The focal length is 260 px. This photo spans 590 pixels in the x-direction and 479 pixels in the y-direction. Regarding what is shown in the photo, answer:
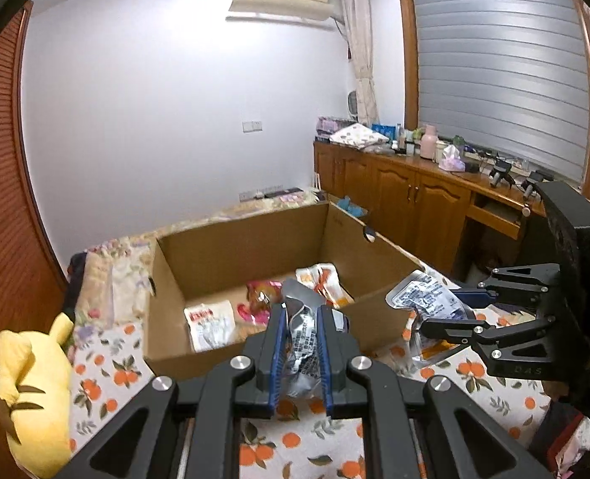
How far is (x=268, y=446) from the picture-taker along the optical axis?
20.4 cm

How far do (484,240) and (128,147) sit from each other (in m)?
2.521

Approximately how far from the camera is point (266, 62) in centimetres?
173.4

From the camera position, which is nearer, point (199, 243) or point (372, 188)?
point (199, 243)

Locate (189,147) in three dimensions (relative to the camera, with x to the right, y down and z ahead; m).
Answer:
(-0.811, -0.708, 1.778)

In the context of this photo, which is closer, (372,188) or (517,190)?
(517,190)

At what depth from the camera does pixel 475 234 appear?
1.276 meters

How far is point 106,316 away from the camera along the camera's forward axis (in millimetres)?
638

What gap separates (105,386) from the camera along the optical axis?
0.243m

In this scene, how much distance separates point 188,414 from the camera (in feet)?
0.198

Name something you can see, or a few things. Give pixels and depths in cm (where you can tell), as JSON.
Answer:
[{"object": "yellow plush toy", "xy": [33, 387]}, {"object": "open cardboard box", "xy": [264, 253], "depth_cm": 44.0}]

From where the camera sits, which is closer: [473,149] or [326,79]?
[473,149]

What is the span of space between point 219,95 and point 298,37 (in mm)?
873

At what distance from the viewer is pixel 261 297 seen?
376mm

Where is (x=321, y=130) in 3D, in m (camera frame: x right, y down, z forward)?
(0.227, -0.984, 2.169)

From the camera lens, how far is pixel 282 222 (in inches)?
16.96

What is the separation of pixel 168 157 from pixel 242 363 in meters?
2.019

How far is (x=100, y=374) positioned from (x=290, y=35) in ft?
7.928
